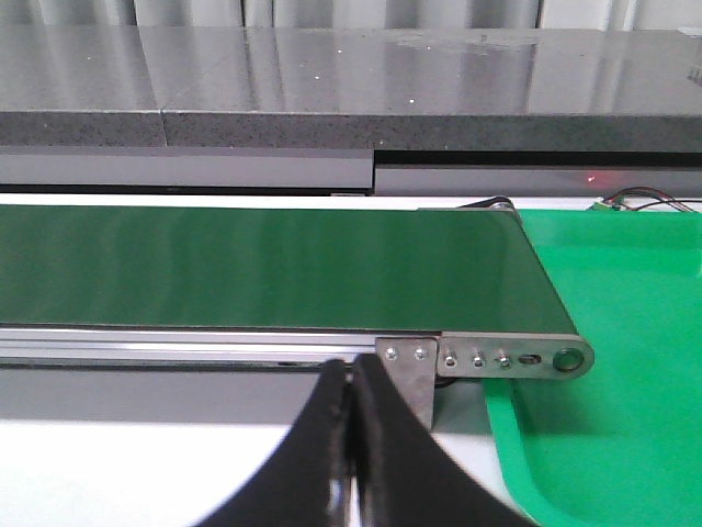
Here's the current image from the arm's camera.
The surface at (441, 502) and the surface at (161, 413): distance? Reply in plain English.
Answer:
Roughly 30.2 centimeters in a straight line.
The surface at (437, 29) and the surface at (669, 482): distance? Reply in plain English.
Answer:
Roughly 92.8 centimeters in a straight line.
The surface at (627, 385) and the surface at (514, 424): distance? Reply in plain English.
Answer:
Roughly 11.1 centimeters in a straight line.
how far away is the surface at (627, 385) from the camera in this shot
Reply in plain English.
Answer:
Approximately 34.7 centimeters.
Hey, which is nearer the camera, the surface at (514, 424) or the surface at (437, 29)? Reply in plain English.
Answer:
The surface at (514, 424) sits closer.
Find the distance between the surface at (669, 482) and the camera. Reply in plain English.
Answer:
Roughly 28.5 centimeters from the viewpoint.
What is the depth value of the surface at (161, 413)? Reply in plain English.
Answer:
33.2 centimeters from the camera.
